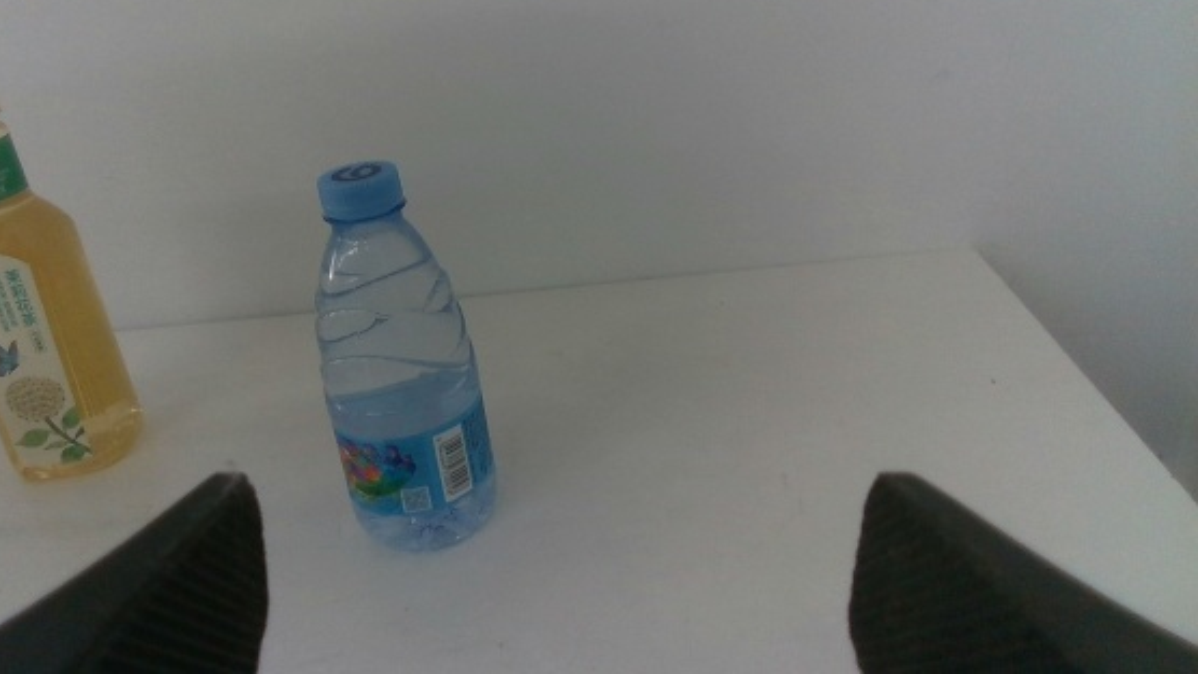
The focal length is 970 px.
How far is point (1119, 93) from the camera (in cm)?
56.8
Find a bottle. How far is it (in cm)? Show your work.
Location: (401, 373)
Edge pixels: (362, 165), (431, 548)
Size in the image = √((431 - 362)² + (548 - 165)²) = 389 px
Real size ≈ 16.6 cm
Depth = focal length · real size / size in the image = 970 · 16.6 / 389 = 41.4 cm
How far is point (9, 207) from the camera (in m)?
0.469
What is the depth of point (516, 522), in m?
0.428
